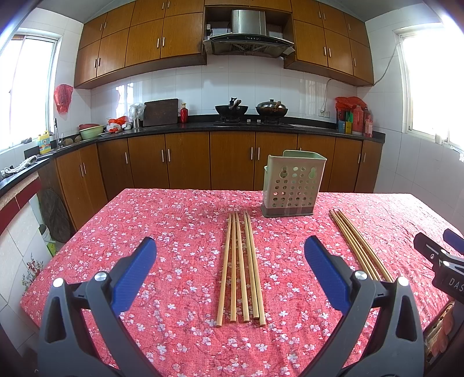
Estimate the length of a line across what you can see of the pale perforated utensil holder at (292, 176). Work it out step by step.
Actual span ≈ 15.5 cm
Opposite edges: (291, 216), (296, 150)
Apparent span = √((296 - 291)² + (216 - 150)²) = 66 px
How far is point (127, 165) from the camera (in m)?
1.449
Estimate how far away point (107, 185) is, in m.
1.521
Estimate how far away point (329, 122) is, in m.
1.888
